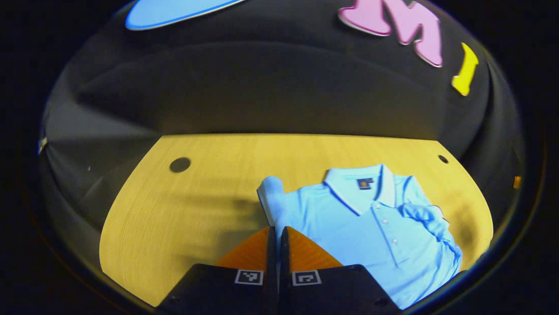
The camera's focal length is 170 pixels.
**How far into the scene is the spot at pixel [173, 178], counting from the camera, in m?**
around 0.287 meters

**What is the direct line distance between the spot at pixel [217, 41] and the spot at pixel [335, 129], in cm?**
around 36.7 centimeters

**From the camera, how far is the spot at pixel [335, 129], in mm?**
around 418 millimeters

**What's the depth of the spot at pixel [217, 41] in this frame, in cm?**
around 18.4 centimeters

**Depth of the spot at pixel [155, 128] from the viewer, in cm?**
around 35.3 centimeters

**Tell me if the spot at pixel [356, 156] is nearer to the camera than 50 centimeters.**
yes

